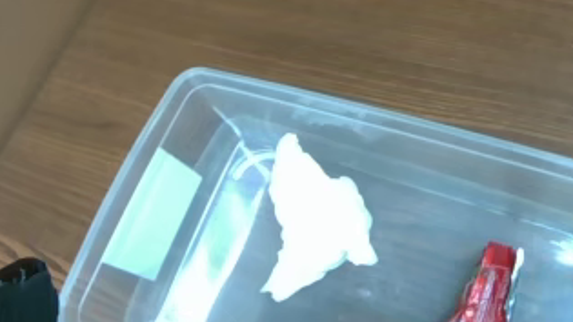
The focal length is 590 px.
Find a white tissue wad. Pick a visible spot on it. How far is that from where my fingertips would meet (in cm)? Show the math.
Where the fingertips would meet: pixel (333, 293), depth ≈ 9.5 cm
White tissue wad: pixel (321, 210), depth ≈ 39.3 cm
Ahead = object depth - fingertip depth = 39.3 - 9.5 = 29.8 cm
Right of the fingertips ≈ -1.2 cm
Down from the fingertips ≈ 5.0 cm
Total distance = √(ahead² + right² + down²) = √(29.8² + (-1.2)² + 5.0²) = 30.2 cm
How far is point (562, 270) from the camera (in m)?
0.39
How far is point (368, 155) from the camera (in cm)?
43.8
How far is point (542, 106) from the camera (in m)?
0.45
